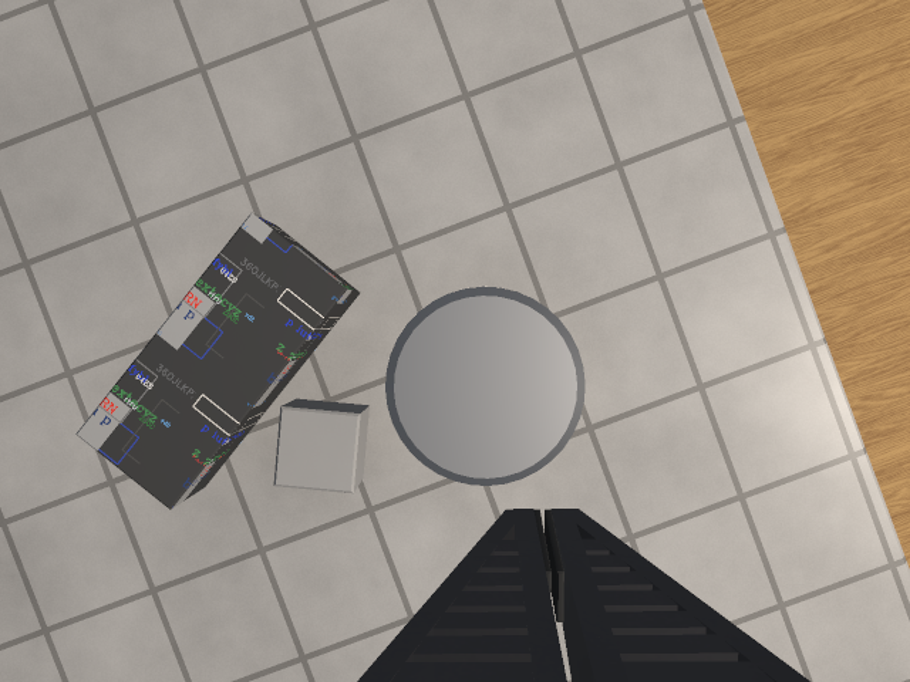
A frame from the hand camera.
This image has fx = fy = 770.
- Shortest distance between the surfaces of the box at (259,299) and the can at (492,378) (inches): 1
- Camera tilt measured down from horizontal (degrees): 88
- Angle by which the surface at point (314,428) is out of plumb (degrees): 90
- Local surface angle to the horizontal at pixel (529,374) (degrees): 0
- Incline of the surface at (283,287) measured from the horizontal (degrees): 0
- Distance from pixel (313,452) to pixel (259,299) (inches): 3
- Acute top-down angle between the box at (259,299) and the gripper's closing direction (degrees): 50
